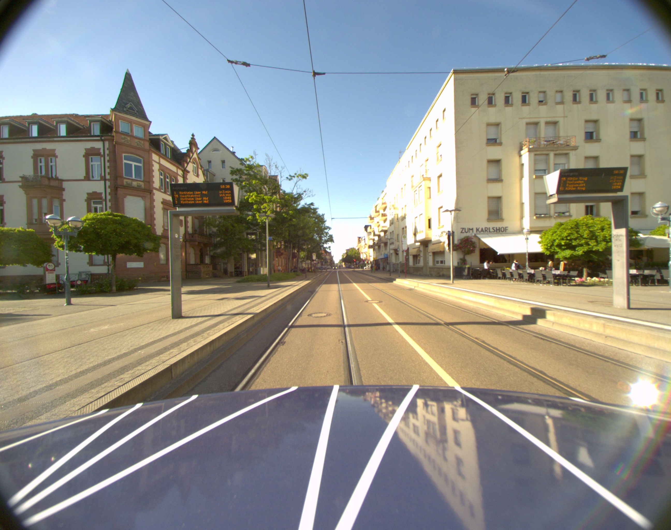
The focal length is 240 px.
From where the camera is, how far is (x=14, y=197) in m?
21.6

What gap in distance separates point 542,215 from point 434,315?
80.8 ft

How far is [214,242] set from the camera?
118ft

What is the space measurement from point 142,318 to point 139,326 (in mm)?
1383

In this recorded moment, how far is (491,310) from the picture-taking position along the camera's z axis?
24.2 ft

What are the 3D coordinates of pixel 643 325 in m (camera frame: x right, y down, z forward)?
(6.25, 1.18, 4.81)

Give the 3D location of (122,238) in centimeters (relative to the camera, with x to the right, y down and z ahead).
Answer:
(-1280, -172, 1408)

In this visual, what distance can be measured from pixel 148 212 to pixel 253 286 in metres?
14.5

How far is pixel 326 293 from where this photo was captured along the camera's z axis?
45.7 ft

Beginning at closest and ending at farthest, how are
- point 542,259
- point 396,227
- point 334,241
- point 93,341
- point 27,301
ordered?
point 93,341 < point 27,301 < point 542,259 < point 396,227 < point 334,241

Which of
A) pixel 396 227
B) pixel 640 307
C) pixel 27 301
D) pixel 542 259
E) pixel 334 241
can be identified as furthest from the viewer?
pixel 334 241

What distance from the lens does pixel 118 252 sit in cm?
1486

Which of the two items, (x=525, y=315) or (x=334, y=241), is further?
(x=334, y=241)

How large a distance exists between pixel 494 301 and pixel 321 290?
1031cm

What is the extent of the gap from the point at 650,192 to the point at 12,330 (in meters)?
40.9

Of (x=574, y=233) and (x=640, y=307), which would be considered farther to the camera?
(x=574, y=233)

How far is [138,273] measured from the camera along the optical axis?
22.6 m

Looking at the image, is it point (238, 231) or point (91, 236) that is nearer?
point (91, 236)

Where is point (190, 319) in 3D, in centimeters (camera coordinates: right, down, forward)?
(-417, 148, 670)

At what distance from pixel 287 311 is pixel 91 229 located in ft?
45.4

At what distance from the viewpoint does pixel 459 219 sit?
68.7ft

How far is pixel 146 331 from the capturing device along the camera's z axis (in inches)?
217

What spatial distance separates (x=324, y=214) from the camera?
59.3 metres
